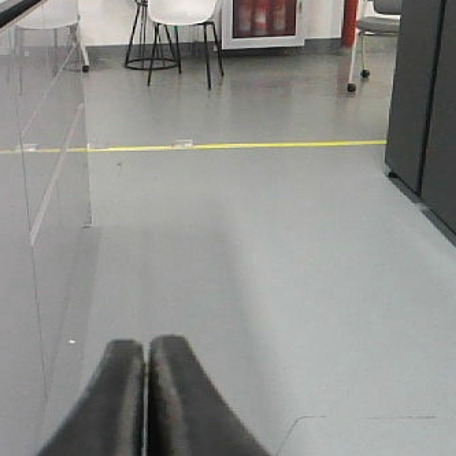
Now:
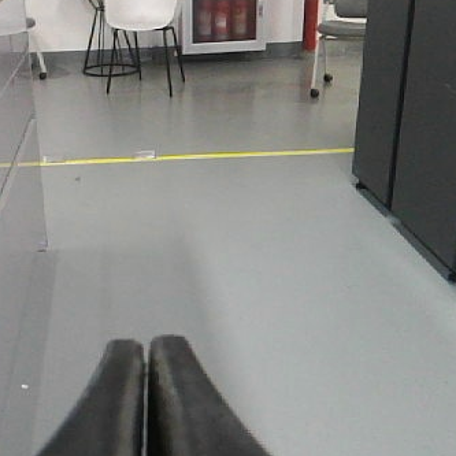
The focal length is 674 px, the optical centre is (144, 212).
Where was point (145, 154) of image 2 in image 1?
[184, 142]
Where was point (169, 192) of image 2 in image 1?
[206, 178]
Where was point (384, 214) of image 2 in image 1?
[413, 201]
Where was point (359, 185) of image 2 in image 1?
[391, 174]
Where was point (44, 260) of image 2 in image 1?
[88, 236]
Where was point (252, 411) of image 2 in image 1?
[279, 370]
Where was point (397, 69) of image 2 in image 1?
[429, 61]
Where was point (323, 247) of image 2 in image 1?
[353, 230]
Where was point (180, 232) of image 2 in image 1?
[216, 214]
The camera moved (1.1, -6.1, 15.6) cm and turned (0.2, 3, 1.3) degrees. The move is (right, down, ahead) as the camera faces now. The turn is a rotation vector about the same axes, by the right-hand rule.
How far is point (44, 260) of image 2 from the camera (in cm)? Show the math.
In image 1: (88, 236)
Lens distortion: small
With the camera's turn undone = (88, 236) rotated by (-0.2, -3, -1.3) degrees = (53, 240)
Parallax in y = 240 − 260 = -20 px
Pixels from centre = 240 − 212 = 28 px
Depth = (focal length × move down − pixels from centre × move ahead) ÷ parallax = (674 × (-6.1) − 28 × 15.6) ÷ (-20) = (-4111.4 − 436.8) ÷ (-20) = -4548.2 ÷ (-20) = 227.4 cm
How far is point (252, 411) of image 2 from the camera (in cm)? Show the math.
In image 1: (279, 370)
Lens distortion: small
With the camera's turn undone = (279, 370) rotated by (-0.2, -3, -1.3) degrees = (246, 368)
Parallax in y = 368 − 411 = -43 px
Pixels from centre = 368 − 212 = 156 px
Depth = (focal length × move down − pixels from centre × move ahead) ÷ parallax = (674 × (-6.1) − 156 × 15.6) ÷ (-43) = (-4111.4 − 2433.6) ÷ (-43) = -6545 ÷ (-43) = 152.2 cm
